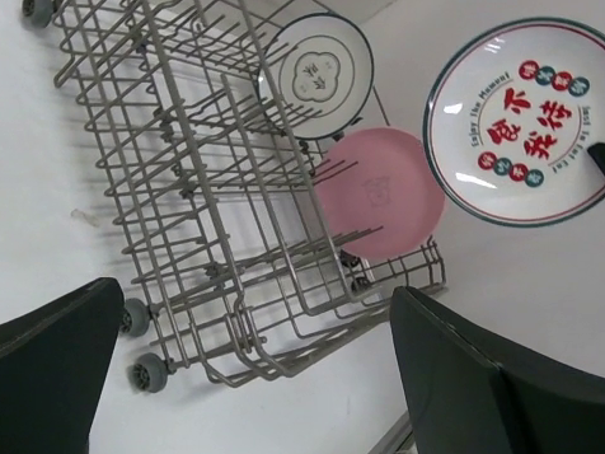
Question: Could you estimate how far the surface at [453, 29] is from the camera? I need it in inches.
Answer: about 35.3 in

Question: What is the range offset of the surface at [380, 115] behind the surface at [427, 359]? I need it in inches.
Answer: about 33.9 in

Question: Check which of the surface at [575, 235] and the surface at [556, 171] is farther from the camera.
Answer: the surface at [575, 235]

